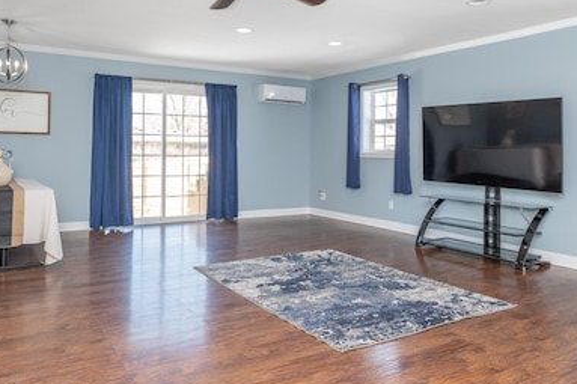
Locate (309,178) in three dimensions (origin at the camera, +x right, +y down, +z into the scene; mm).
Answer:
(342, -243, 8552)

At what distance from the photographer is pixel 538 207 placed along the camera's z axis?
525 centimetres

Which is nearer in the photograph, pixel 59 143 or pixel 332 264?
pixel 332 264

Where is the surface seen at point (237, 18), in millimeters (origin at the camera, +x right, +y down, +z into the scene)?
(-503, -1690, 4749)

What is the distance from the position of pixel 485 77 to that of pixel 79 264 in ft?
15.7

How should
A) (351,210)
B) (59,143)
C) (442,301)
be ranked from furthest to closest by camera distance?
(351,210), (59,143), (442,301)

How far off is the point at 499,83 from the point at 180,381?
475 cm

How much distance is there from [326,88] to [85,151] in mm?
3858

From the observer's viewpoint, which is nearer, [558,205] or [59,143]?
[558,205]

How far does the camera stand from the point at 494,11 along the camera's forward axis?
4608 millimetres

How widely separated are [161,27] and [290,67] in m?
2.76

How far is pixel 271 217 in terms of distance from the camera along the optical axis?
8.02 metres

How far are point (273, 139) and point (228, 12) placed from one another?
365 cm

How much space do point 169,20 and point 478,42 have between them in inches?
137

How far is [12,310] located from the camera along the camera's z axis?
3329mm

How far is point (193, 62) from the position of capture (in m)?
7.03

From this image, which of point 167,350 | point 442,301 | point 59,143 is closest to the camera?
point 167,350

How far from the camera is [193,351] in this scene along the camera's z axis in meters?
2.81

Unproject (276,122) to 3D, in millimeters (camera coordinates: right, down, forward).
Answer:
(-209, -1136, 8080)

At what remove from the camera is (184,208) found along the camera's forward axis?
24.5 feet

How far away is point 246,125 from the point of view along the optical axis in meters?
7.79

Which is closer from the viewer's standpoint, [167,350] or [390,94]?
[167,350]

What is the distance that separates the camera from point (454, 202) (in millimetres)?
6197
